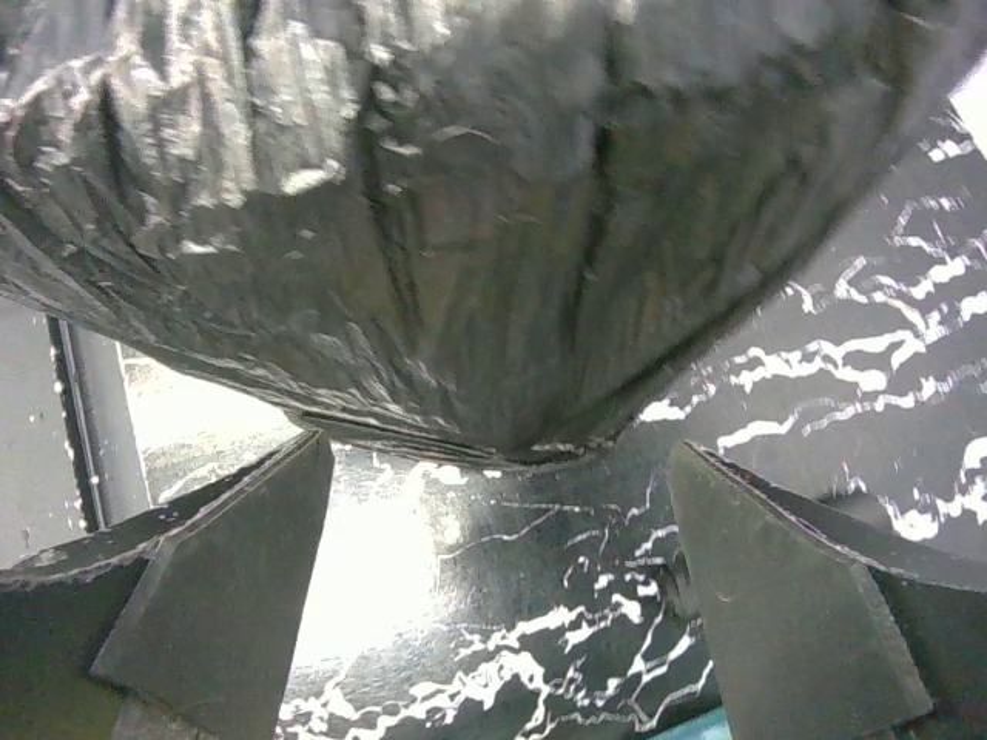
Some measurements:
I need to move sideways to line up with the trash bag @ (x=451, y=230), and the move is 0.8 centimeters left.
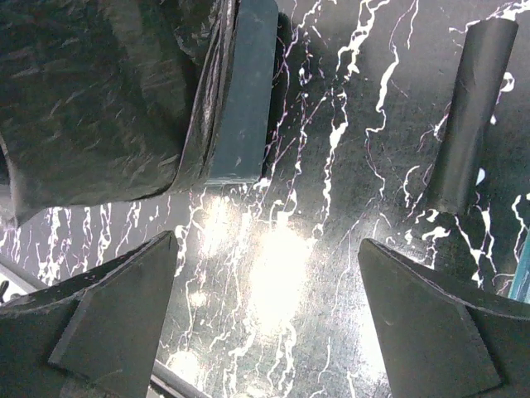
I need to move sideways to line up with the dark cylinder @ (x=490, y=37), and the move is 17.9 centimeters right.
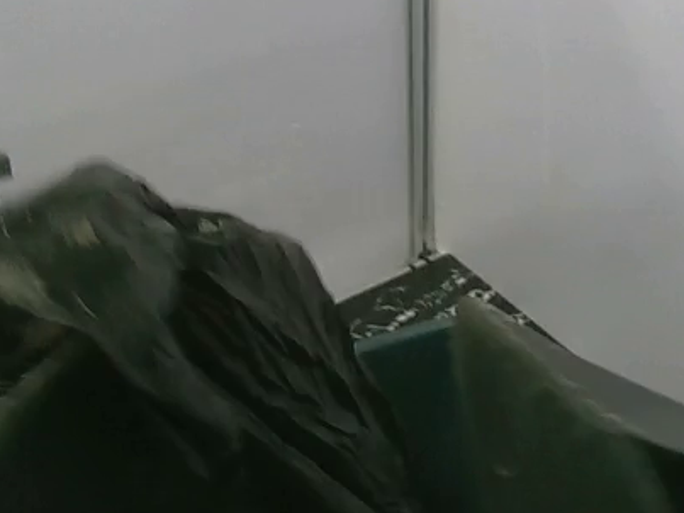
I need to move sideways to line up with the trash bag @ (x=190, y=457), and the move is 2.0 centimeters left.
